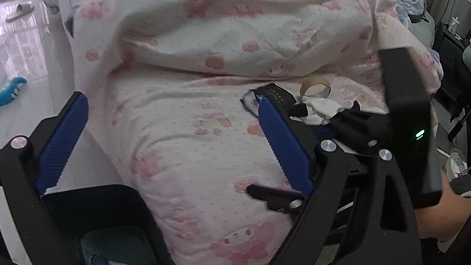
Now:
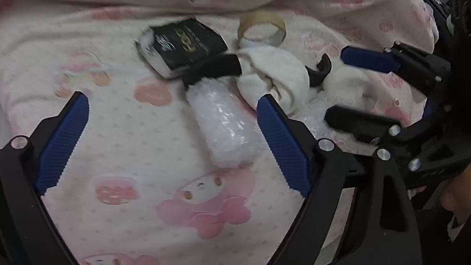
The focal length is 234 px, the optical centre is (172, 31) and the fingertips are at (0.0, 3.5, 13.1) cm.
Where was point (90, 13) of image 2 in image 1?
[206, 80]
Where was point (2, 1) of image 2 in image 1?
[121, 65]
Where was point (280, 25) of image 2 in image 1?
[326, 84]
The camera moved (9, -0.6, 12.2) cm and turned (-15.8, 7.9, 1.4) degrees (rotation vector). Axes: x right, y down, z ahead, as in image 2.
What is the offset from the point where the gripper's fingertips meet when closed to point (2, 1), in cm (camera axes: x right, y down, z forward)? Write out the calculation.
In image 1: (121, 65)
Lens distortion: too large to triangulate
Depth by eye: about 25.1 cm
Right of the camera: about -22.7 cm
Down from the camera: about -4.0 cm
Offset = (right, down, depth) - fingertips = (-22.7, -4.0, 25.1) - (0.0, 3.5, 13.1) = (-22.7, -7.5, 12.0) cm
Is that point where the fingertips would close? no
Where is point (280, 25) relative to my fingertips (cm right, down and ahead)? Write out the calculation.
In image 1: (326, 84)
Lens distortion: too large to triangulate
Depth by eye: about 21.8 cm
Right of the camera: about 10.9 cm
Down from the camera: about -0.6 cm
Offset = (right, down, depth) - fingertips = (10.9, -0.6, 21.8) - (0.0, 3.5, 13.1) = (10.9, -4.1, 8.7) cm
Is that point where the fingertips would close? no
